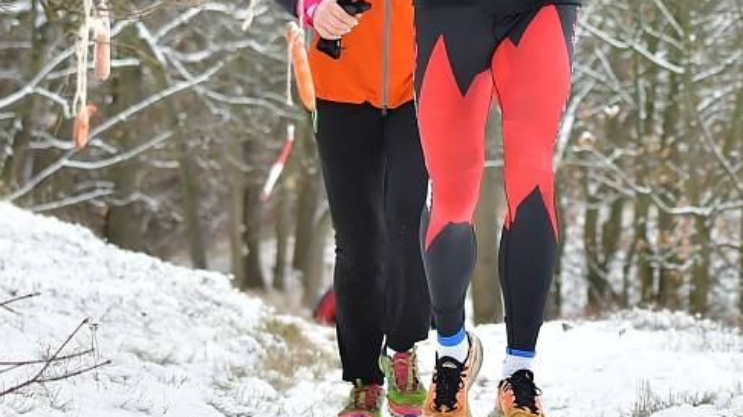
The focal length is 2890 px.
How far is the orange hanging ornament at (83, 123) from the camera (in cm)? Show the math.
Edges: (87, 103), (76, 148)
Physical size ≈ 12.0 cm
Size in the image = √((87 - 76)² + (148 - 103)²) = 46 px
Depth = focal length · physical size / size in the image = 2890 · 12.0 / 46 = 753.9 cm
